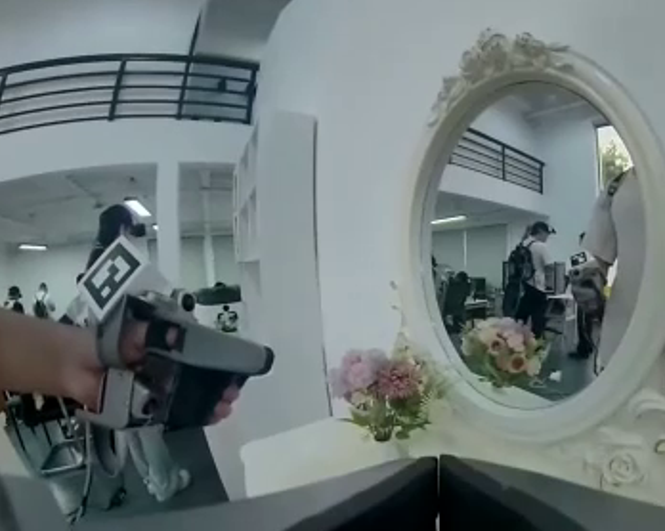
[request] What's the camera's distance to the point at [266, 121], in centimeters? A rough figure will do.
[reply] about 125 centimeters
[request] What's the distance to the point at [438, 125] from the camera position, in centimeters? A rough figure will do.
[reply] about 51 centimeters
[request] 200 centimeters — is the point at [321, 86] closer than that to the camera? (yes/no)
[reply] yes
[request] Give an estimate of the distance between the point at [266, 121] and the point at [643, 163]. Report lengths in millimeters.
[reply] about 1309 millimeters
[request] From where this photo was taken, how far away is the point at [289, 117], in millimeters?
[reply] about 1284 millimeters
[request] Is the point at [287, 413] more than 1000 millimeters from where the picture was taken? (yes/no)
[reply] yes
